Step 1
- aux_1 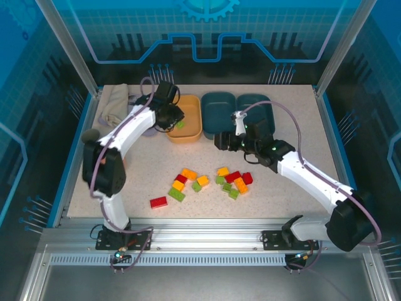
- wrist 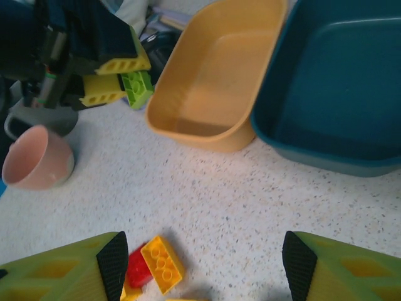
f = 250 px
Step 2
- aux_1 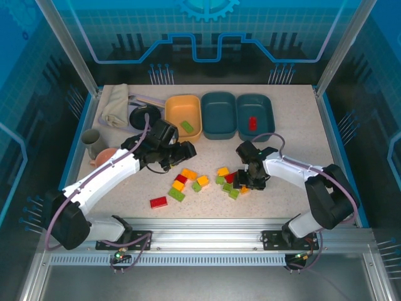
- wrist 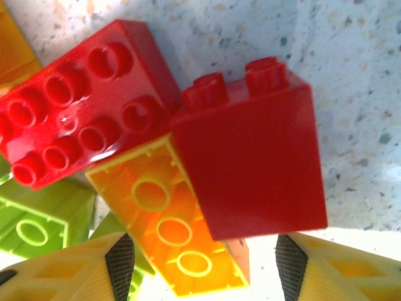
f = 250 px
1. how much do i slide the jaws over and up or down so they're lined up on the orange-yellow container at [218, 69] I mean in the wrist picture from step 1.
right by 0.026 metres, then up by 0.015 metres
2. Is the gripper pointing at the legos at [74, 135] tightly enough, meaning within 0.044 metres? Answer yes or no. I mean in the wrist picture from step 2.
no
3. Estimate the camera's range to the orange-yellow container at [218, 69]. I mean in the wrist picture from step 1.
about 0.411 metres
